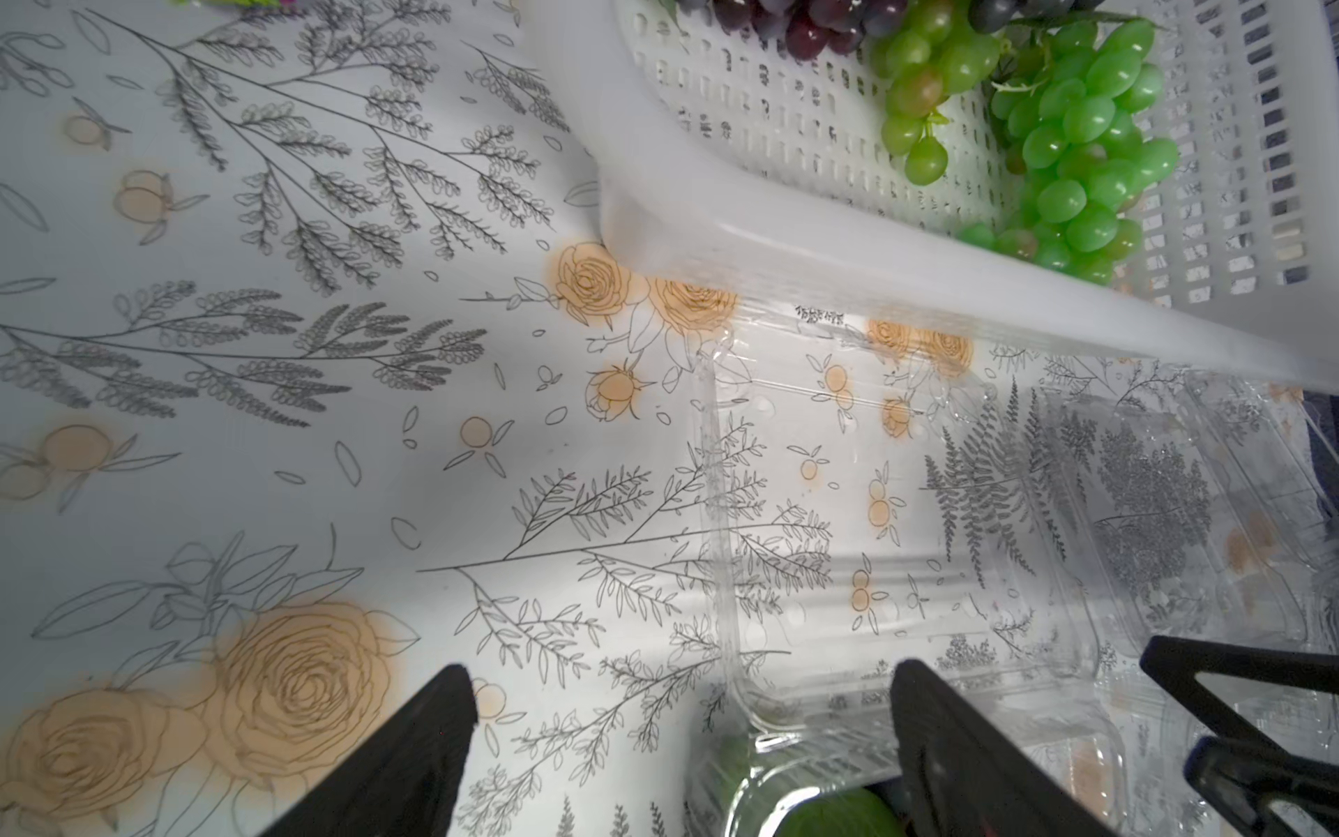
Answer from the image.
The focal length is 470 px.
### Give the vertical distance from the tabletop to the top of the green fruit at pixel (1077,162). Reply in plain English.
Its top is 5.5cm up.

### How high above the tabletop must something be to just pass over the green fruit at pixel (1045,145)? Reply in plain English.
Its top is 4.5cm up.

